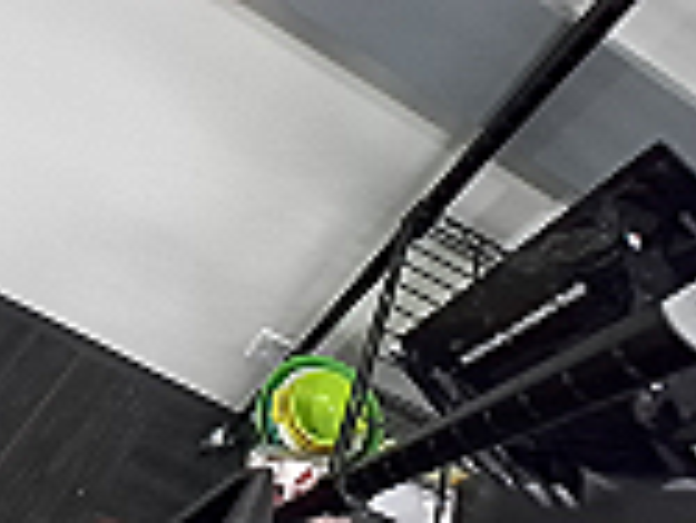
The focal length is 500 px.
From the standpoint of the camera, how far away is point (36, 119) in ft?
2.21

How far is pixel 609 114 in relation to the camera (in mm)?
453

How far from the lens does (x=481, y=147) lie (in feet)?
1.57

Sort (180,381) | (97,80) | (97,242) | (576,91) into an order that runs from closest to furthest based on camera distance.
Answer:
(576,91), (97,80), (97,242), (180,381)

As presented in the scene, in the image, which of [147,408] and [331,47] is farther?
[147,408]

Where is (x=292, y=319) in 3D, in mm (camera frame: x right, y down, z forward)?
(-96, 101, 855)

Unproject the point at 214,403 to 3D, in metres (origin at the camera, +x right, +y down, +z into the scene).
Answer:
(-0.337, 0.358, 1.236)

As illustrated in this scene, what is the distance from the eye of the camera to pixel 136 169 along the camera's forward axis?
0.69 meters

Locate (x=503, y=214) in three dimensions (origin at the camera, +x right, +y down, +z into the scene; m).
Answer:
(0.177, -0.054, 0.576)

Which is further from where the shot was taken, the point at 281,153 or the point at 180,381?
the point at 180,381

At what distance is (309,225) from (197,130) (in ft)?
0.61

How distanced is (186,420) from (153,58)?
35.38 inches

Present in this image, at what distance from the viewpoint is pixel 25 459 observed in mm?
1071

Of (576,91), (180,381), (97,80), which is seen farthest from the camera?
(180,381)

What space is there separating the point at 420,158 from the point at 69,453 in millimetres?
1052

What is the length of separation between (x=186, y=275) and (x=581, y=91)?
2.114 ft

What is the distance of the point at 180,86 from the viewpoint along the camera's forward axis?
1.913 ft

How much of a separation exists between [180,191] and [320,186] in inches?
8.38

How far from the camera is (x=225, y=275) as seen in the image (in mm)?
812

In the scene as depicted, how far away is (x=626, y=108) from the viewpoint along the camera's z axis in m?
0.45

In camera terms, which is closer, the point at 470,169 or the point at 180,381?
the point at 470,169

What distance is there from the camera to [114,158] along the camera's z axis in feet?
2.26

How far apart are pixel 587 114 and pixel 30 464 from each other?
125.2 cm
